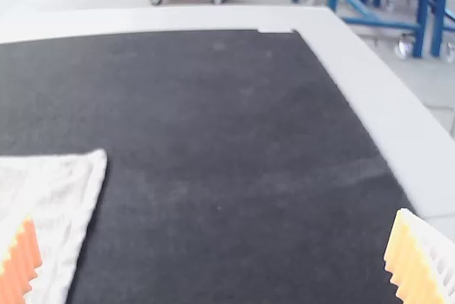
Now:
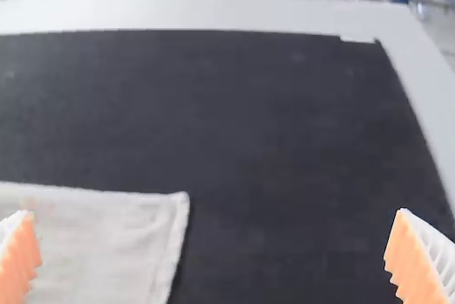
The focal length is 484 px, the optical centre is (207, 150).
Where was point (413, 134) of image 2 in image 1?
[335, 98]
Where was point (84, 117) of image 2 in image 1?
[10, 103]
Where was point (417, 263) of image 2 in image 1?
on the gripper
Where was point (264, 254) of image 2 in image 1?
[185, 194]
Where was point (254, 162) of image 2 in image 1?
[173, 124]
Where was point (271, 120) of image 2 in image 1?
[189, 94]
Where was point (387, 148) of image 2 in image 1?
[308, 108]
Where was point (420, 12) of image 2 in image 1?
hidden
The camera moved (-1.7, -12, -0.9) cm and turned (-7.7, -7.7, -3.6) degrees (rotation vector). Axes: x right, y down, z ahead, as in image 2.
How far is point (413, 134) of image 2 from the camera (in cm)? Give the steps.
Same point in image 1: (335, 98)
Lens distortion: too large to triangulate
Depth by eye ≈ 60.6 cm
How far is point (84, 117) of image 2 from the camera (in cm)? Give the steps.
Same point in image 1: (10, 103)
Lens distortion: too large to triangulate
Depth by eye ≈ 65.0 cm
